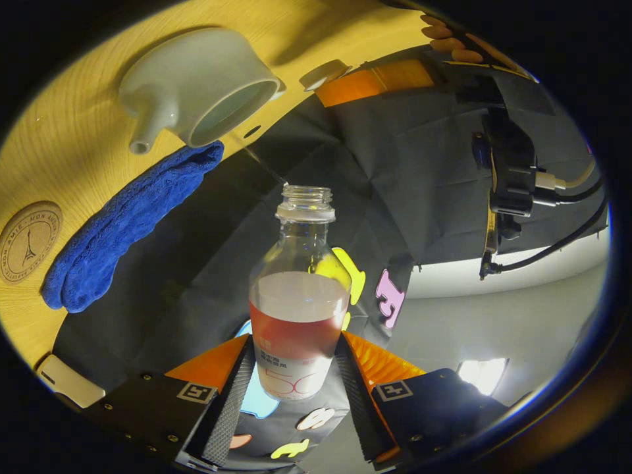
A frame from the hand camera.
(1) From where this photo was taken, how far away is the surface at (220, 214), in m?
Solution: Roughly 0.506 metres.
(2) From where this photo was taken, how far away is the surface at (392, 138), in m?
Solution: Roughly 0.788 metres.
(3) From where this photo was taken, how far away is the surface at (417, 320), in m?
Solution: Roughly 2.393 metres.
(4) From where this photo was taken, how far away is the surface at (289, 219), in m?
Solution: Roughly 0.102 metres.
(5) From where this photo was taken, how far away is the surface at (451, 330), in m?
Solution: Roughly 2.009 metres.
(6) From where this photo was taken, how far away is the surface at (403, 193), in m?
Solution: Roughly 1.047 metres.
